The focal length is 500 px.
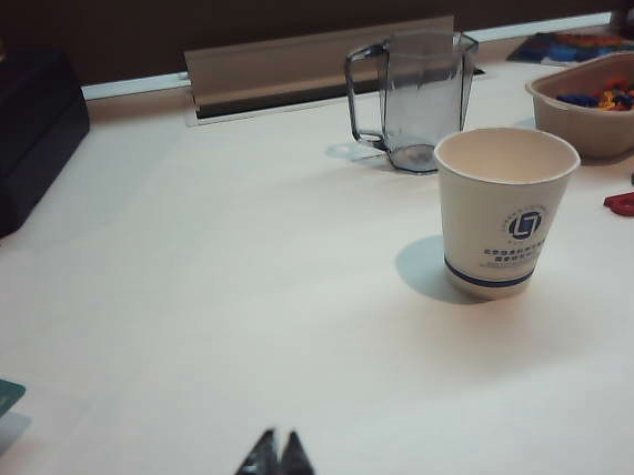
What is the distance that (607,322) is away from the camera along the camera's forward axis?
285mm

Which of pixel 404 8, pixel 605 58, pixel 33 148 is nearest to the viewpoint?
pixel 33 148

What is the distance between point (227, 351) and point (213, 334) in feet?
0.058

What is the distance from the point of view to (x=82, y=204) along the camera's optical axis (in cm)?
45.1

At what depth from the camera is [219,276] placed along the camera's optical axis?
1.150 ft

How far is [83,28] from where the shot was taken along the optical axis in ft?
2.103

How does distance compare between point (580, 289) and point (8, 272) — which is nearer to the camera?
point (580, 289)

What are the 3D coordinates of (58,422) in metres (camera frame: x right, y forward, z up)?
(-0.132, 0.260, -0.095)

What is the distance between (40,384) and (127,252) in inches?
4.91

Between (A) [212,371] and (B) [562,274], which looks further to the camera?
(B) [562,274]

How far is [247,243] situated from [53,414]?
0.168 metres

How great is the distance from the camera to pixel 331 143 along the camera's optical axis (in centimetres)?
52.1

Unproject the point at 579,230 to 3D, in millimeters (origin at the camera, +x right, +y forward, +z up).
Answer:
(189, 362, 5)

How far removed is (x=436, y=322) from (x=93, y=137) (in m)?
0.462

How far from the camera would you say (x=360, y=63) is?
697 mm

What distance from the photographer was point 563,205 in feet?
1.275

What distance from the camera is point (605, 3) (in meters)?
0.794

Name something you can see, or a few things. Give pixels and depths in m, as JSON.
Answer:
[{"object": "paper cup", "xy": [506, 213], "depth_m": 0.271}]
